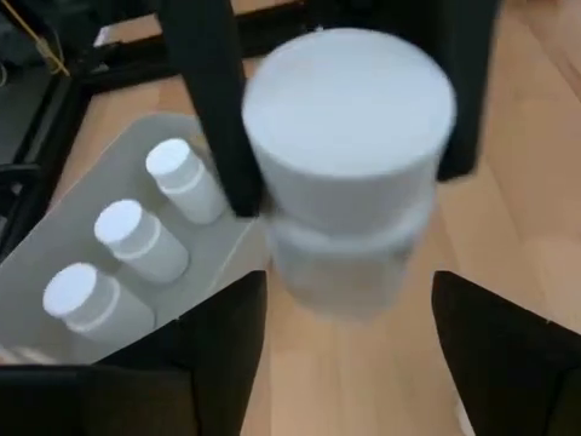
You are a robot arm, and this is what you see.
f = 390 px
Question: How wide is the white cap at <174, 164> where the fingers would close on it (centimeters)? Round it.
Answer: 3 cm

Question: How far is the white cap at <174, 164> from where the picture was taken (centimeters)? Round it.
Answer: 29 cm

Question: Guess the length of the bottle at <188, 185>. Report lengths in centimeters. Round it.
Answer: 7 cm

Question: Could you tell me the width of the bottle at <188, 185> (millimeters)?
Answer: 37 mm

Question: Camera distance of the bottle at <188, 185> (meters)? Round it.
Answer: 0.30 m

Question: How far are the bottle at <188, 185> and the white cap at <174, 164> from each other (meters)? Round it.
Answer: 0.02 m

